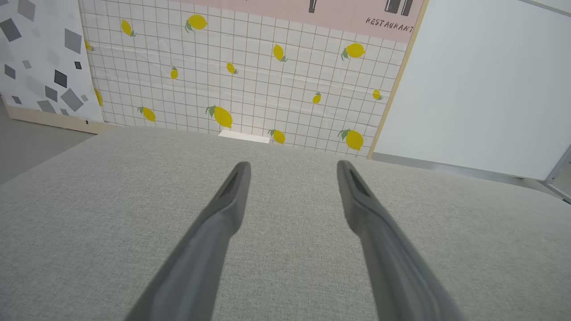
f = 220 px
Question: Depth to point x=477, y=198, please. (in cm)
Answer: 38.8 cm.

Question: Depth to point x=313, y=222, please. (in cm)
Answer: 27.2 cm.

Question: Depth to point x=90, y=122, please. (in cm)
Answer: 102.9 cm.

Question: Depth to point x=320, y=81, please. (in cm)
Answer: 86.1 cm.

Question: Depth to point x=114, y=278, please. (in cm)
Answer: 18.4 cm.

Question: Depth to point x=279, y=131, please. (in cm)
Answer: 97.3 cm.

